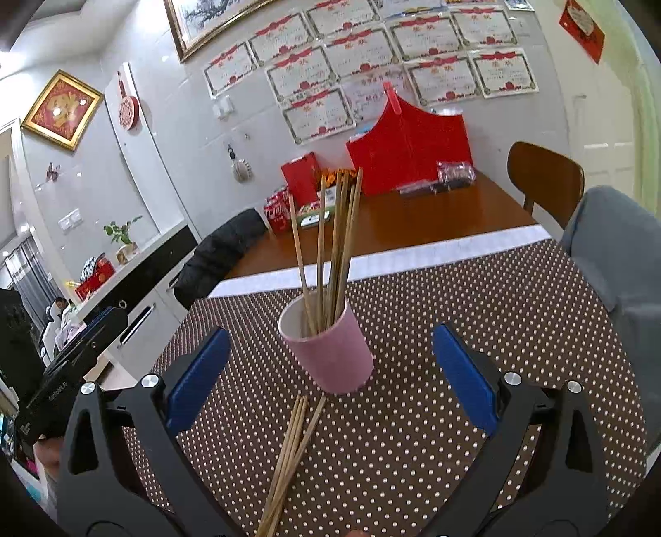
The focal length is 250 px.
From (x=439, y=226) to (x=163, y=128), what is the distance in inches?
58.28

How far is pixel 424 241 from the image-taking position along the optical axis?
1.654ft

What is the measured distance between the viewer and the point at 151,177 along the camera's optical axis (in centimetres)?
126.2

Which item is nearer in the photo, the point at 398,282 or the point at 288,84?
the point at 398,282

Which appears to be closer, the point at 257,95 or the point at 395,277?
the point at 395,277

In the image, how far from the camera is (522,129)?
29.33 inches

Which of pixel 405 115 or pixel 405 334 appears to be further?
pixel 405 115

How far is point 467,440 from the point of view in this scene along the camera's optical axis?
0.17m

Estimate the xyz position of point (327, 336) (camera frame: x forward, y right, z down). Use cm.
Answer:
(23.5, -0.4, 7.9)

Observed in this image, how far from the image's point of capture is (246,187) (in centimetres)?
119.7

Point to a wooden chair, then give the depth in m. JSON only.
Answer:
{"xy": [545, 181], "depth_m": 0.538}

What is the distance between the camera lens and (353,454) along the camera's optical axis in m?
0.20

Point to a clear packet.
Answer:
(455, 171)

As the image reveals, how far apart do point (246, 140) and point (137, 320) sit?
1031mm

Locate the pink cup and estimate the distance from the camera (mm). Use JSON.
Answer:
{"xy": [330, 351], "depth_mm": 244}

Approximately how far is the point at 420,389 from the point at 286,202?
83.2cm

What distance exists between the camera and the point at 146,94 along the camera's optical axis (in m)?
0.98

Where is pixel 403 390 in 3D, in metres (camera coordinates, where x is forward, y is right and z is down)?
(0.255, 0.081, 0.156)

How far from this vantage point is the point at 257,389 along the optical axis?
0.33m

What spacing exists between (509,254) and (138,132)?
1830mm

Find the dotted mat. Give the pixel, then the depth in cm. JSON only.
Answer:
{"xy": [413, 413], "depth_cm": 22.4}
